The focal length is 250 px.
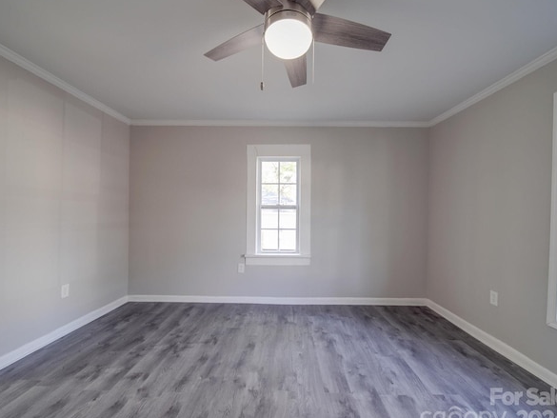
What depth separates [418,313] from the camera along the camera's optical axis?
3058 millimetres

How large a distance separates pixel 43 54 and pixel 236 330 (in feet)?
9.58

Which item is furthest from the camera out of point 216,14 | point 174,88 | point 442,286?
point 442,286

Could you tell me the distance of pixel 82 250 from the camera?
2768 millimetres

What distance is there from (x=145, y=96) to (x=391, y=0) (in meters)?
2.46

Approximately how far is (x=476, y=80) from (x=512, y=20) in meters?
0.79

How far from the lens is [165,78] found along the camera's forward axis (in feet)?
7.84

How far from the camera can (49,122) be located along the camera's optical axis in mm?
2403

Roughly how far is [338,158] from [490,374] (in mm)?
2624

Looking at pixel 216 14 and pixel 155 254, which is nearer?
pixel 216 14

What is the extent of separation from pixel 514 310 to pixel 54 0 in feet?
13.1

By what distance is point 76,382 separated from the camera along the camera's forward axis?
1.82m

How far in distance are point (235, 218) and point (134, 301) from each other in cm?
177

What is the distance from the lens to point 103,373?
1917 millimetres

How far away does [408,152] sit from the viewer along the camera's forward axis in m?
3.39

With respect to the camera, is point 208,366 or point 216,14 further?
point 208,366

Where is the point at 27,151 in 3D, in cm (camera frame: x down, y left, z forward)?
(-48, 212, 220)

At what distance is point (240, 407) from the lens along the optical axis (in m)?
1.58

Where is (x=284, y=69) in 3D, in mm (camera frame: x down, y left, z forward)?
(-1184, -52, 2198)

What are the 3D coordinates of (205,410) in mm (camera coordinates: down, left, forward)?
(1258, 454, 1550)

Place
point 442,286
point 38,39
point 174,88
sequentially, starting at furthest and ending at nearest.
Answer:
point 442,286 → point 174,88 → point 38,39

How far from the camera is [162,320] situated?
2.87 meters

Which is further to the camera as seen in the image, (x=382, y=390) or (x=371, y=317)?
(x=371, y=317)
